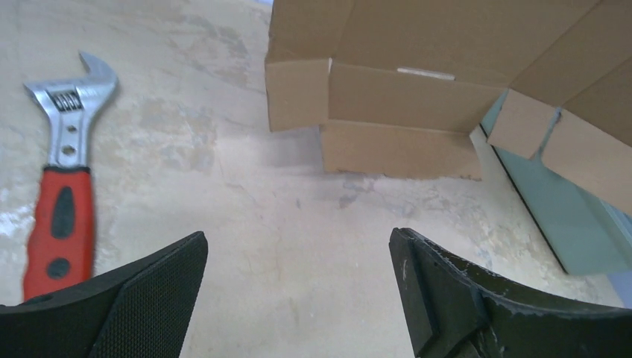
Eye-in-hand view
Which way should a virtual pan shift the view, left or right, so that the red-handled wrench seen at (71, 98) drifts toward the edge? Right.
Is the red-handled wrench seen at (71, 98) closer to the right or left edge of the photo? Left.
